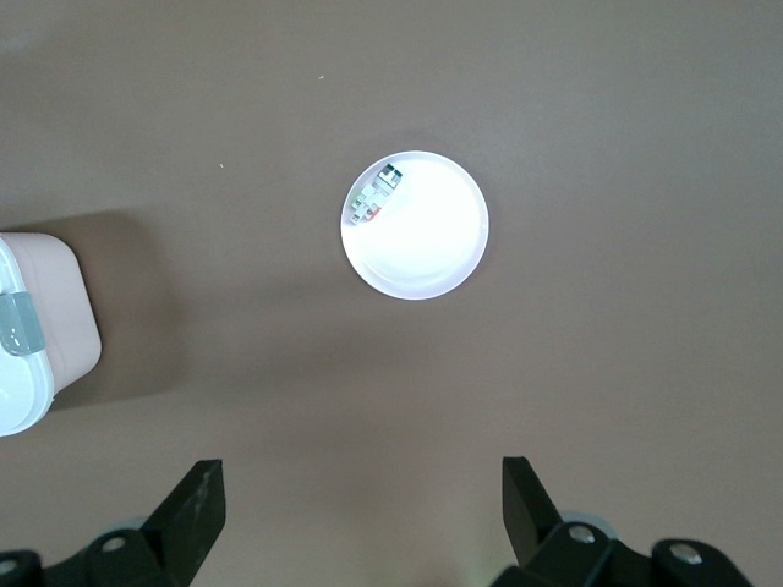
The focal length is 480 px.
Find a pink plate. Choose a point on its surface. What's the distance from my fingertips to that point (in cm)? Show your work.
Where the fingertips would meet: pixel (363, 467), depth ≈ 16.4 cm
Pink plate: pixel (428, 251), depth ≈ 60.7 cm
Forward = object depth - fingertip depth = 60.7 - 16.4 = 44.3 cm
Right of the fingertips ≈ 5.5 cm
Down from the fingertips ≈ -11.6 cm
Straight-line distance = √(forward² + right² + down²) = √(44.3² + 5.5² + (-11.6)²) = 46.1 cm
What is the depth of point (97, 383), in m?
0.661
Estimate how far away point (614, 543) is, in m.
0.102
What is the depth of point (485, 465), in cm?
66.2
